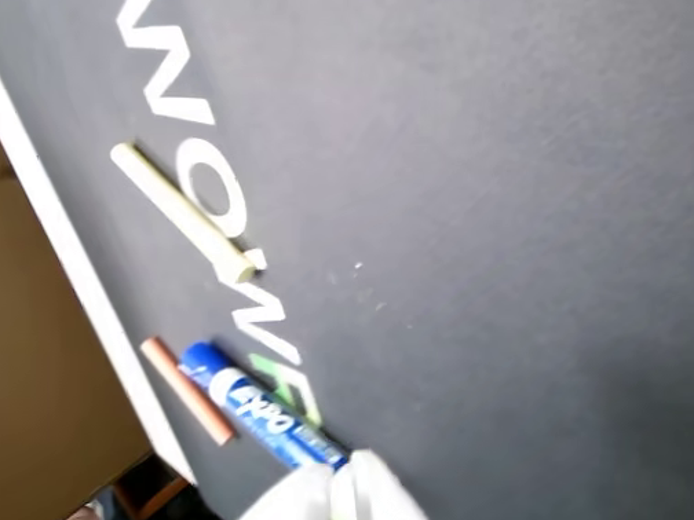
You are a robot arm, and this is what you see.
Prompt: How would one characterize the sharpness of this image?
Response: Slightly blurry overall

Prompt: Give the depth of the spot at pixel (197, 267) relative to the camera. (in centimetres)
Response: ~21.2 centimetres

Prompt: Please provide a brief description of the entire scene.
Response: A dark grey board with a pale border bears large white letters and a small green marking. A blue marker, a pale yellow stick and a reddish-orange stick rest on it. White gripper tips are visible at the bottom edge, and a brown surface appears beyond the board on the left.

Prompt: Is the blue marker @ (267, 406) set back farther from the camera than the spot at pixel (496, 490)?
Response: yes

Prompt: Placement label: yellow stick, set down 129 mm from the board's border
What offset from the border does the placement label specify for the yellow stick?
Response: 129 mm

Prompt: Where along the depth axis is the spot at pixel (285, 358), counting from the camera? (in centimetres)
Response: ~19.2 centimetres

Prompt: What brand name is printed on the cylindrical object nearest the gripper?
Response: EXPO

